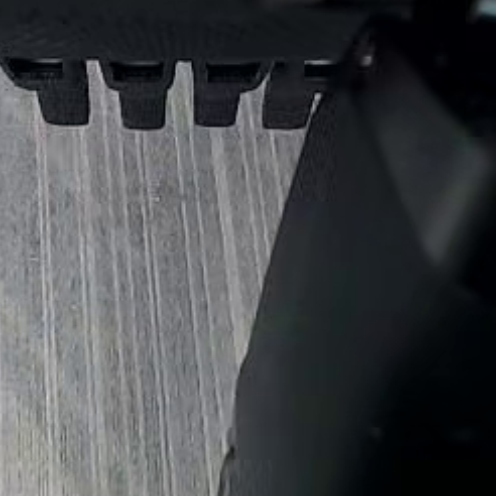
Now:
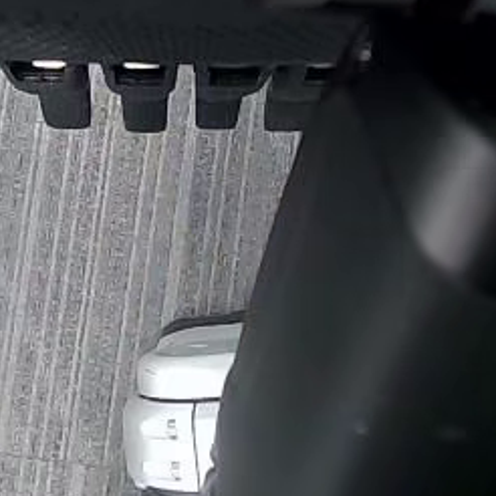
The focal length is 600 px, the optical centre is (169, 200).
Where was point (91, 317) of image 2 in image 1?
[171, 422]
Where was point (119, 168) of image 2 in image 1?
[165, 267]
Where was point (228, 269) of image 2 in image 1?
hidden
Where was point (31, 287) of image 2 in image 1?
[106, 404]
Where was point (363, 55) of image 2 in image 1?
on the gripper
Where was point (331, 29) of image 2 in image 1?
on the gripper
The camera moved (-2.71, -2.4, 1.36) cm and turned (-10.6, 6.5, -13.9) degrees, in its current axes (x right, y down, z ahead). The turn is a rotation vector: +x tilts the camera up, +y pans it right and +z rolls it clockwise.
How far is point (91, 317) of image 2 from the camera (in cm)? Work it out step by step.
Same point in image 1: (171, 422)
Lens distortion: small
Without the rotation = (171, 422) rotated by (10.6, -6.5, 13.9) degrees = (66, 291)
Disparity in y = 291 − 317 = -26 px
Pixels from centre = 291 − 200 = 91 px
Depth = (focal length × move down − pixels from centre × move ahead) ÷ disparity = (600 × (-2.4) − 91 × 1.36) ÷ (-26) = (-1440 − 123.76) ÷ (-26) = -1563.76 ÷ (-26) = 60.1 cm
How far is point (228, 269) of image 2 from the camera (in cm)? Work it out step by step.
Same point in image 1: hidden, so can't triangulate
Depth ≈ 61.0 cm
